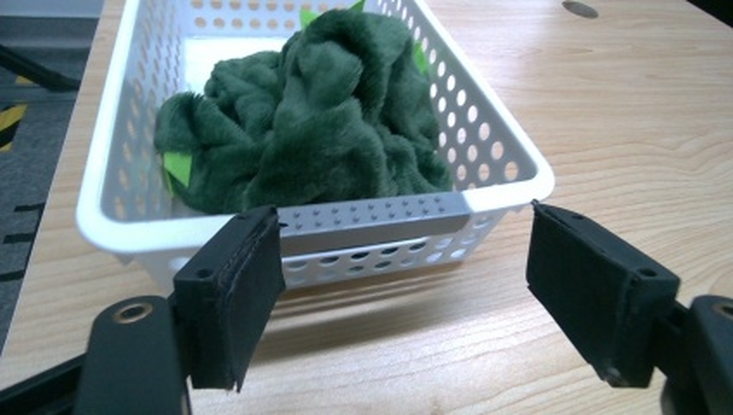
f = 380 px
- Depth-wise, the spot at x=624, y=204 or the spot at x=258, y=213: which comes first?
- The closer one is the spot at x=258, y=213.
- what depth is the spot at x=305, y=87 at
- Around 5.8 inches.
- I want to know how far the spot at x=50, y=102 is from the camera.
- It's roughly 40.5 inches from the lens.
- camera to the spot at x=149, y=166 distance pls
- Its depth is about 6.6 inches.
- Give the depth of the spot at x=232, y=329 relative to the camera.
- The depth is 2.7 inches.
